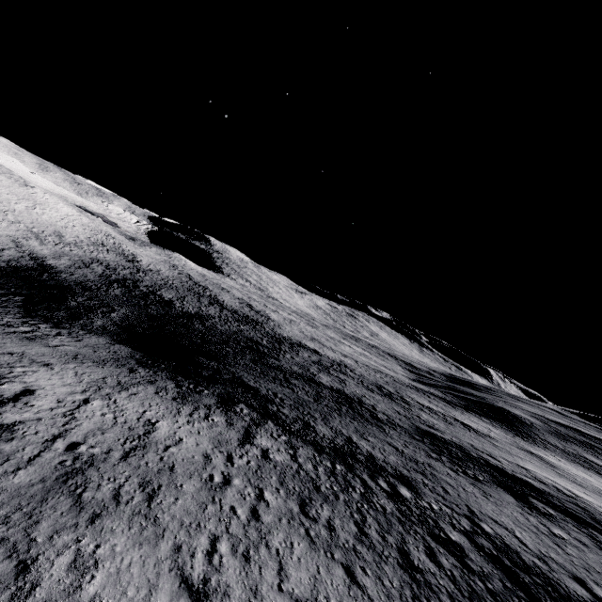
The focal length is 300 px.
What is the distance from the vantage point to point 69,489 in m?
10.1

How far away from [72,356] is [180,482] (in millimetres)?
20089

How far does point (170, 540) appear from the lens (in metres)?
9.48

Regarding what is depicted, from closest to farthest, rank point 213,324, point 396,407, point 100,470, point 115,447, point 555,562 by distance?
point 100,470, point 115,447, point 555,562, point 396,407, point 213,324

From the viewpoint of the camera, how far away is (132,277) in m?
75.1

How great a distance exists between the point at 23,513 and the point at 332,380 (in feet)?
132

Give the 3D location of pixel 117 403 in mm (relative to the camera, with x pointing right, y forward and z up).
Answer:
(-11341, 18562, -6294)

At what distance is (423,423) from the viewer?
38.1 m

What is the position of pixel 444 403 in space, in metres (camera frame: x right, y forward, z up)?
(29.13, 61.12, -20.92)

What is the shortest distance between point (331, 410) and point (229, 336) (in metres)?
29.9

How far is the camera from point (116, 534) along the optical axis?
29.5 ft

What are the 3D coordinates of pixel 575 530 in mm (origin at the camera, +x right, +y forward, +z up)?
(18304, 20094, -15290)

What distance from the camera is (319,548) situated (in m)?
11.4

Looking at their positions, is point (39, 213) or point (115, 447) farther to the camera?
point (39, 213)

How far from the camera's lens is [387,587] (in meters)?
10.7

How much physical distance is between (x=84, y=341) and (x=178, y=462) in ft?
86.9

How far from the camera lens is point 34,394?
640 inches

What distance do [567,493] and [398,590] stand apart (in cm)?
2835

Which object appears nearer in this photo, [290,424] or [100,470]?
[100,470]

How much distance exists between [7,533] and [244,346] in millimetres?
43230

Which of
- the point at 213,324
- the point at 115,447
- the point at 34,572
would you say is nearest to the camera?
the point at 34,572

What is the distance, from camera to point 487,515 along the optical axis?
60.7 feet

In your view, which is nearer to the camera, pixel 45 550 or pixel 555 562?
pixel 45 550
